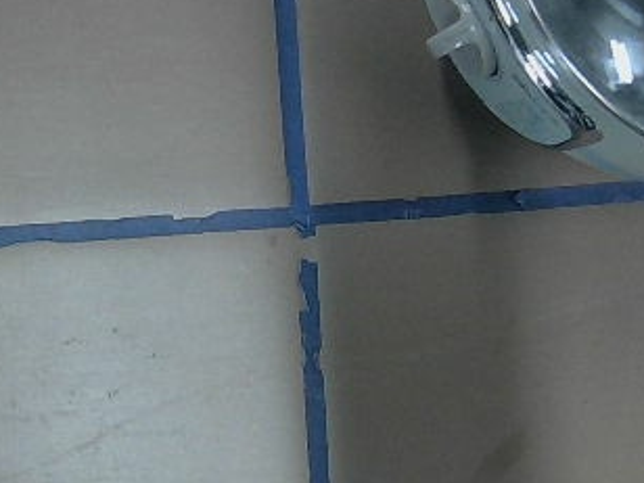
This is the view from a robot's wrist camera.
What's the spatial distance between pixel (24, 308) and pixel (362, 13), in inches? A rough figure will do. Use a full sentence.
The segment joining pixel (24, 308) and pixel (362, 13) has a length of 9 inches.
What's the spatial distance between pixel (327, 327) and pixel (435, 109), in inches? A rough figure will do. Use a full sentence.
The segment joining pixel (327, 327) and pixel (435, 109) has a length of 5 inches.
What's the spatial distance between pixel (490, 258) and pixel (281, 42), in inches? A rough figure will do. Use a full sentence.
The segment joining pixel (490, 258) and pixel (281, 42) has a length of 6 inches.
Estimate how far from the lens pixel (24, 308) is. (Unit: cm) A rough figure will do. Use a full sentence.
Pixel (24, 308) has a depth from the camera of 47 centimetres.
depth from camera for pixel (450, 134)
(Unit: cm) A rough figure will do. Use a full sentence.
Along the camera's viewing axis, pixel (450, 134) is 47 centimetres out.
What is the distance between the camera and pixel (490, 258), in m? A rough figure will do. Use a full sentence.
The distance from the camera to pixel (490, 258) is 0.48 metres.
